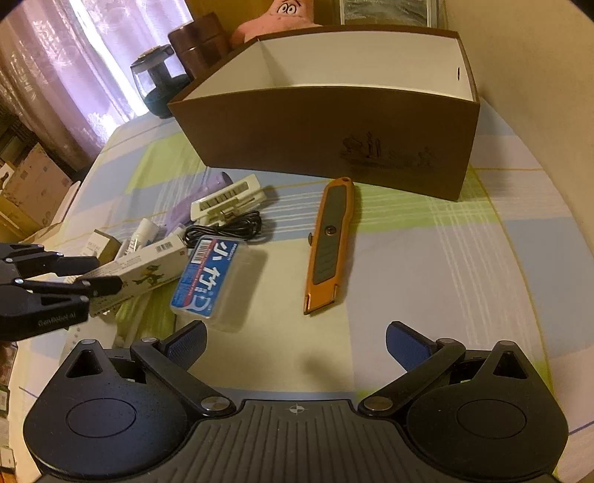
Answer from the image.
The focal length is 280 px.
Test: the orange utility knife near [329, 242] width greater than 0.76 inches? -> yes
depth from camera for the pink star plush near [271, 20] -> 15 inches
